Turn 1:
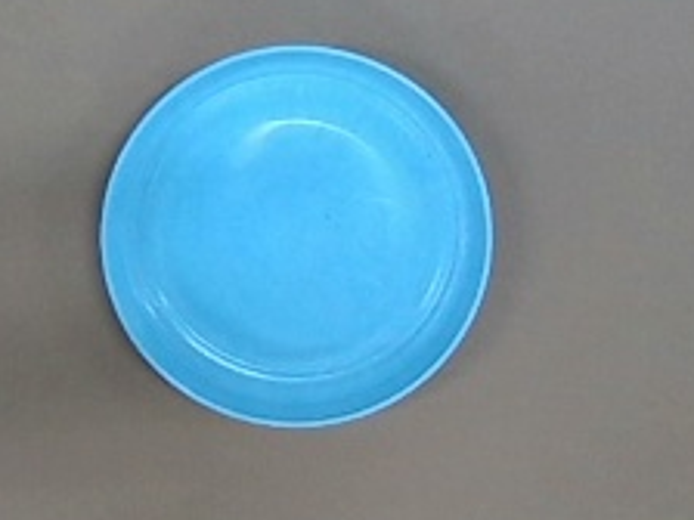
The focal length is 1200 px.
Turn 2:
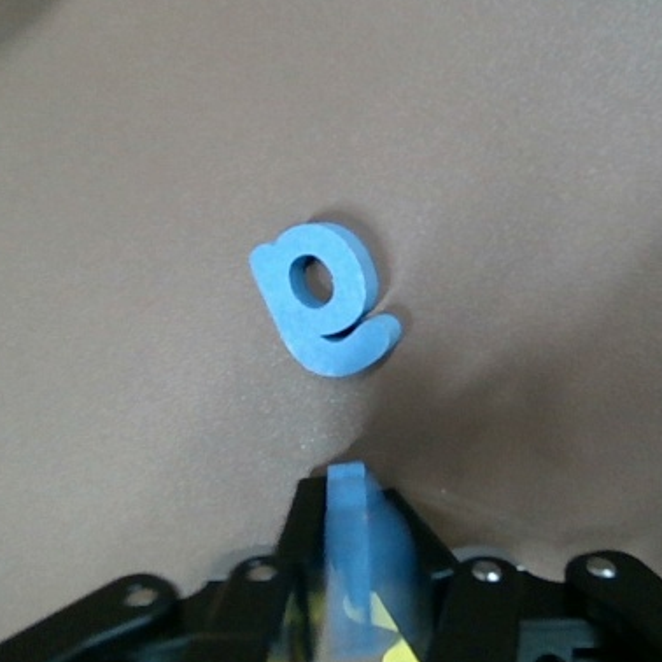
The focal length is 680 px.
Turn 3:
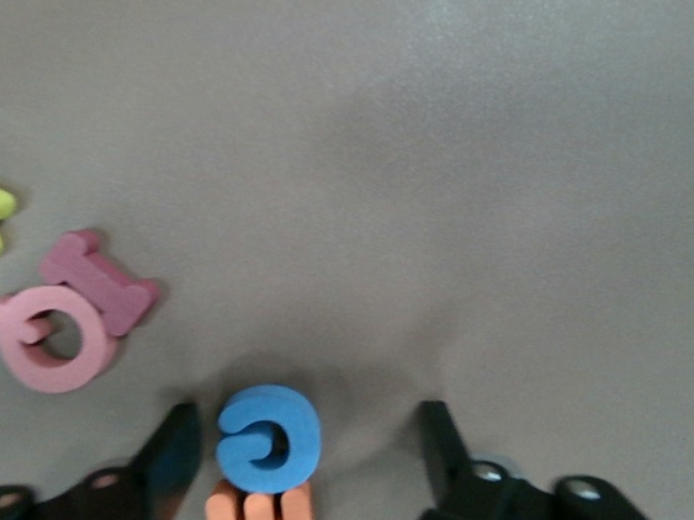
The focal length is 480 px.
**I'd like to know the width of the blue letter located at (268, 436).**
Something like 2.9 centimeters.

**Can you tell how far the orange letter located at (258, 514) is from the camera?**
13.9 centimeters.

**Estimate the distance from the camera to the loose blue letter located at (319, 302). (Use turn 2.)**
Roughly 14.6 centimeters from the viewpoint.

